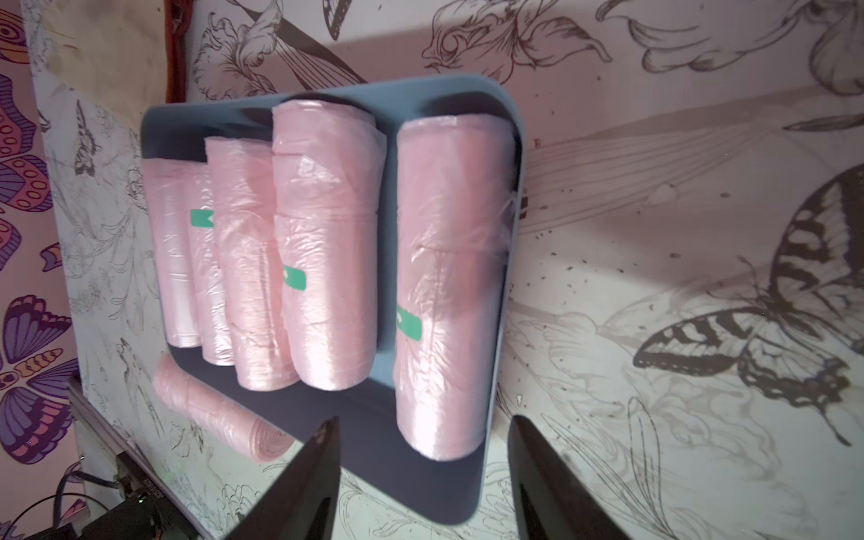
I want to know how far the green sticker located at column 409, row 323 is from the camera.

13.0 centimeters

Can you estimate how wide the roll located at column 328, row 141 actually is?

4.9 centimeters

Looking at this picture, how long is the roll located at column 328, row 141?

13.6 centimeters

